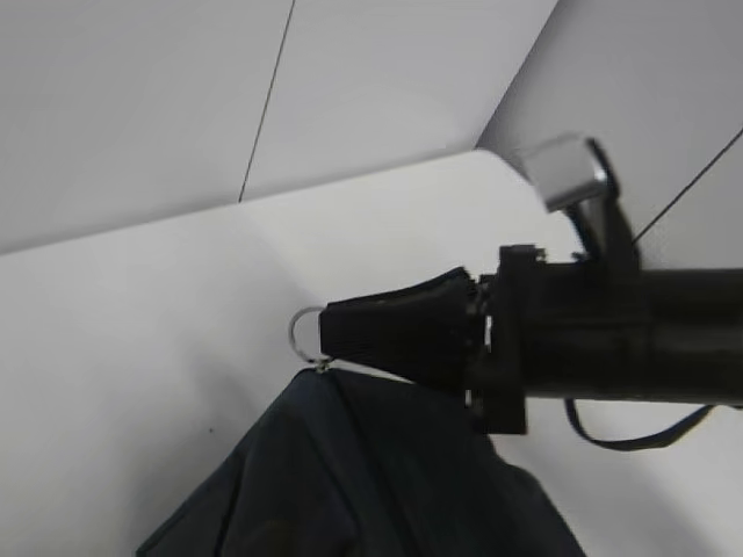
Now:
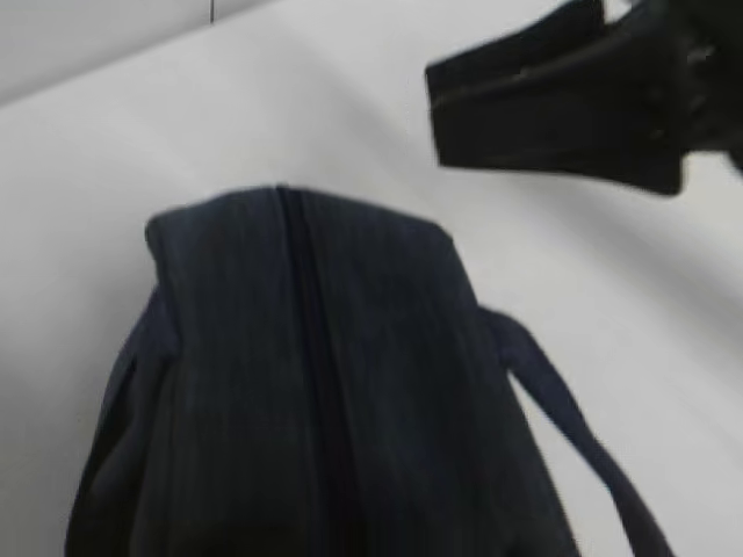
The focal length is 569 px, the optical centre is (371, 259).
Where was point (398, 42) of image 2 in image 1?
[362, 264]
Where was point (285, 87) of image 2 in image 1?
[262, 290]
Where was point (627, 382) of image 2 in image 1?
out of view
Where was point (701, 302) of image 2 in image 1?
[627, 517]
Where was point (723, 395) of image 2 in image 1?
out of view
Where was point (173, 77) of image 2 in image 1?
[169, 273]
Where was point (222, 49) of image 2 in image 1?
[214, 255]
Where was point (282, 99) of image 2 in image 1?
[259, 299]
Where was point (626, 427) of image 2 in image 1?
out of view
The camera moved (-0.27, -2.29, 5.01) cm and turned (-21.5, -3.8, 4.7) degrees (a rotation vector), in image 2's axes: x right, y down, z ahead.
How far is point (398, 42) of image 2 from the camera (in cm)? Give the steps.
Match in image 1: (362, 264)
Lens distortion: small
Corrected for the turn = (362, 264) rotated by (21.5, 3.8, -4.7) degrees = (392, 40)
Parallax in x = 392 - 398 = -6 px, too small to triangulate
Estimated depth ≈ 42.9 cm
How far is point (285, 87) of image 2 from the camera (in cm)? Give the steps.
Match in image 1: (262, 290)
Lens distortion: small
Corrected for the turn = (262, 290) rotated by (21.5, 3.8, -4.7) degrees = (291, 79)
Parallax in y = 79 - 87 = -8 px, too small to triangulate
Estimated depth ≈ 38.8 cm
